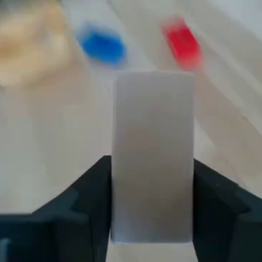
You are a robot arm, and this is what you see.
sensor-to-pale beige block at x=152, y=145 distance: 3.3 inches
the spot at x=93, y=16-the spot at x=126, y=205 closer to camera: The spot at x=126, y=205
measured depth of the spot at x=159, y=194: 3.3 inches
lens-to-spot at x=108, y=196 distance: 3.4 inches
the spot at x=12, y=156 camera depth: 12.2 inches
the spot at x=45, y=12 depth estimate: 15.2 inches
